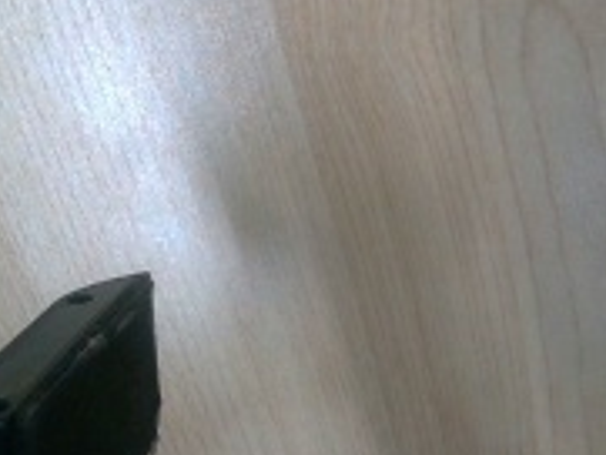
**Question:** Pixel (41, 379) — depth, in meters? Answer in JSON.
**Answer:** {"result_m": 0.072}

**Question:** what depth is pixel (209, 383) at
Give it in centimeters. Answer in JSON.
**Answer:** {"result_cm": 15.0}

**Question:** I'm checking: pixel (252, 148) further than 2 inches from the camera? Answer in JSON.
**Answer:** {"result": true}

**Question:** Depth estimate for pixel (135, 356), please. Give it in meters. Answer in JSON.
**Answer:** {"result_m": 0.094}

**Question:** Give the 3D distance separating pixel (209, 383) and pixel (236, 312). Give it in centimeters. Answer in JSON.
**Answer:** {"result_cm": 1.7}

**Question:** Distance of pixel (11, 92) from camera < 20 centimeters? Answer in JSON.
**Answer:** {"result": true}

